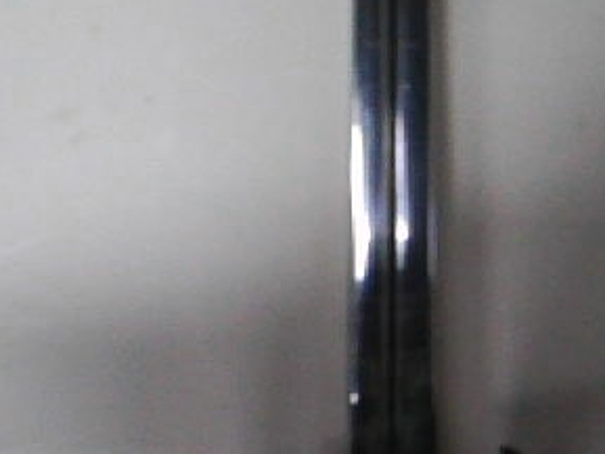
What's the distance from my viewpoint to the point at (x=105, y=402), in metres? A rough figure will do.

0.13 m

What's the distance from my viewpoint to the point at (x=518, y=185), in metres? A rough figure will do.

0.12 m

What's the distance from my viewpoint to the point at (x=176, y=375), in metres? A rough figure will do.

0.13 m

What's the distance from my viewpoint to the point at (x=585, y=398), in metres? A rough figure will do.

0.12 m

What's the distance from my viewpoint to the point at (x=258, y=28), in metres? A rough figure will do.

0.12 m

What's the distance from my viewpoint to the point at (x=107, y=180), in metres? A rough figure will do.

0.12 m

